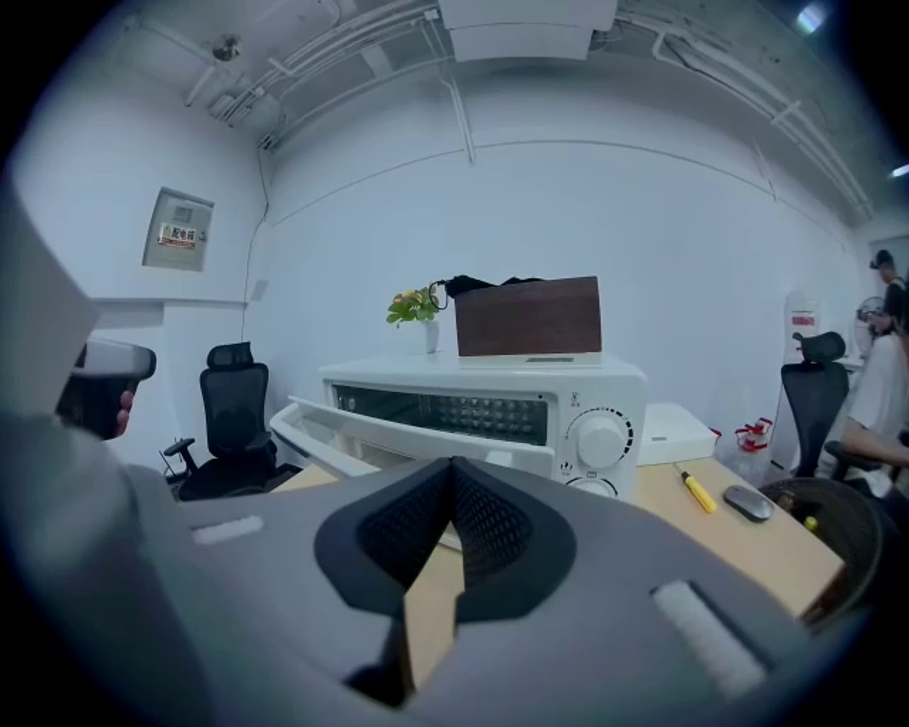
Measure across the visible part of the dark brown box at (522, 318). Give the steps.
Real span: about 19.5 cm
Opposite edges: (456, 322), (599, 314)
Apparent span = sqrt((599 - 456)^2 + (322 - 314)^2) = 143 px
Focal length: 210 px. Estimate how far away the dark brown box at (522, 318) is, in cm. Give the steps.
Depth = focal length * real span / apparent span = 210 * 19.5 / 143 = 28.6 cm
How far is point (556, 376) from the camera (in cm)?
16.1
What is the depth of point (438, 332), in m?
0.45
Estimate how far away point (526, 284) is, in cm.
27.2
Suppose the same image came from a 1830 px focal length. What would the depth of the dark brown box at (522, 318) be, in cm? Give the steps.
Depth = focal length * real span / apparent span = 1830 * 19.5 / 143 = 249.5 cm
